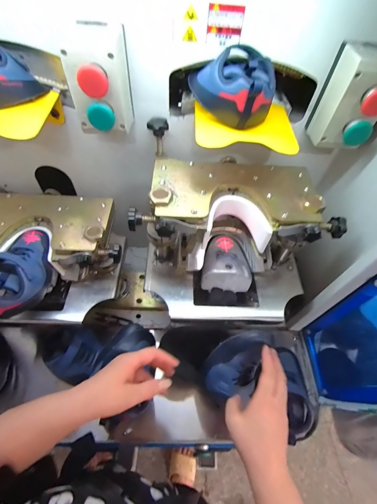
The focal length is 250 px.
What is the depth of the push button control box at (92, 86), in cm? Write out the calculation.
Endpoints: (90, 20), (104, 132)
True size ≈ 15.8 cm
Apparent size = √((104 - 90)² + (132 - 20)²) = 113 px
Distance from the camera = focal length × true size / apparent size = 250 × 15.8 / 113 = 35.0 cm
